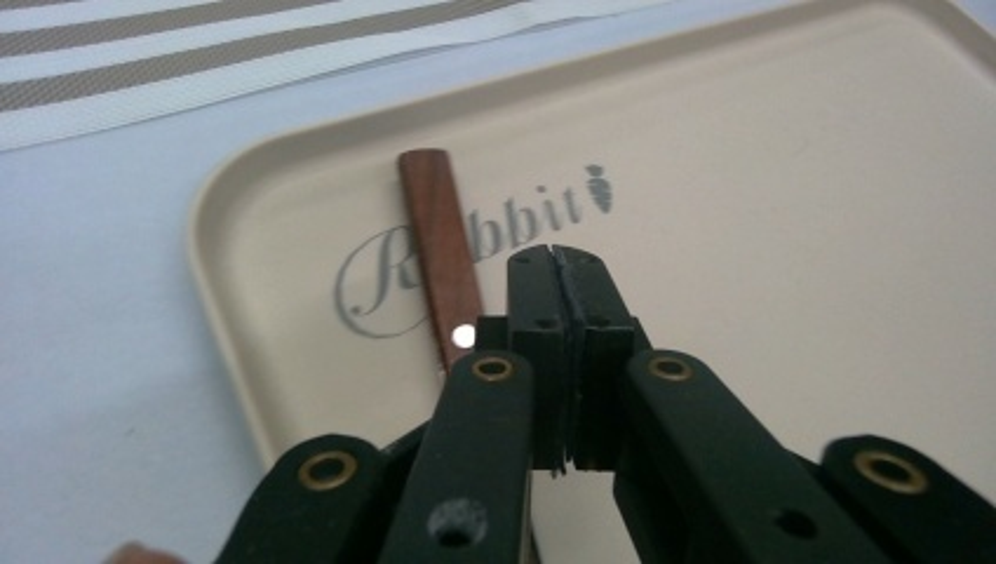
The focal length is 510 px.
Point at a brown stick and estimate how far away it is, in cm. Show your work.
Pixel: (438, 247)
Edges: (418, 263), (471, 251)
Span in pixels = sqrt((471 - 418)^2 + (263 - 251)^2) = 54 px
True span ≈ 1.5 cm
Depth = focal length * true span / span in pixels = 510 * 1.5 / 54 = 14.2 cm
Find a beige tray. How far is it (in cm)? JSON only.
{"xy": [823, 177], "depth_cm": 20.4}
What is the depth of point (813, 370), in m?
0.163
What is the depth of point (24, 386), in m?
0.120
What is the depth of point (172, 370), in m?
0.127
